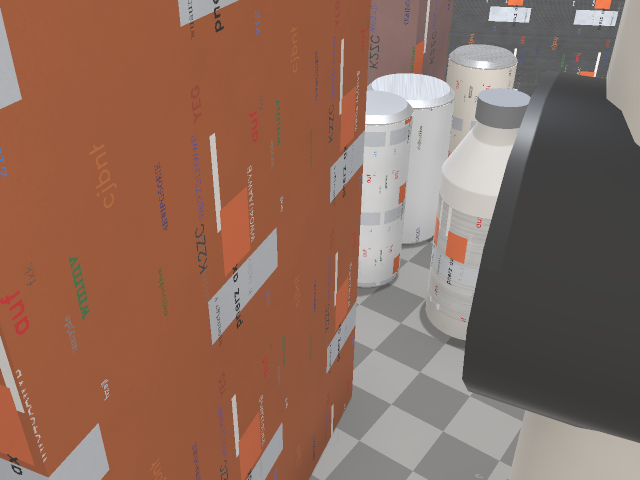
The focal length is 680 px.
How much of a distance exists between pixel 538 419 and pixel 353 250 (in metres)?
0.150

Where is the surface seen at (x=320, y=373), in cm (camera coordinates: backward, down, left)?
(-33.2, 6.5, 0.0)

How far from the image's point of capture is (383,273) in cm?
48.8

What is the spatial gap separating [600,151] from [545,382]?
5.7 centimetres

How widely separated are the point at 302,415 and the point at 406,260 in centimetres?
23.2

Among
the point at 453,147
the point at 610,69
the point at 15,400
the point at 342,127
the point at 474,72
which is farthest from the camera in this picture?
the point at 453,147

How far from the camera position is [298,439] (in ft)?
1.055

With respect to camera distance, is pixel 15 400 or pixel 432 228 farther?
pixel 432 228

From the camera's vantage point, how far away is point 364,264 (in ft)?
1.576

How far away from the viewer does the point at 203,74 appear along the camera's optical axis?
174mm

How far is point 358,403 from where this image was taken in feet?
1.316

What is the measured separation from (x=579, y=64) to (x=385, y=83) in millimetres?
2438

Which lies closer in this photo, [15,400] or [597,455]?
[15,400]

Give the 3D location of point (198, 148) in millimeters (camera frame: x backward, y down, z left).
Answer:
(-179, -24, 32)

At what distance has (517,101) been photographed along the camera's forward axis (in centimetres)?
38.4

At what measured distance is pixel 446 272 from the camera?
433 millimetres

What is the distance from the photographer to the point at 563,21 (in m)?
2.594

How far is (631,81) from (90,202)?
0.407 ft

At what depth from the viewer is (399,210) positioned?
1.536 ft

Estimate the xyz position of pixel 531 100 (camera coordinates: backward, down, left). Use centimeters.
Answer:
(-16.7, -3.4, -5.2)

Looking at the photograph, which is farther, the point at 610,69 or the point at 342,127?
the point at 342,127

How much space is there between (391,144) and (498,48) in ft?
0.575

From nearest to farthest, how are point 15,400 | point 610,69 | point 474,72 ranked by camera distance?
point 15,400 < point 610,69 < point 474,72
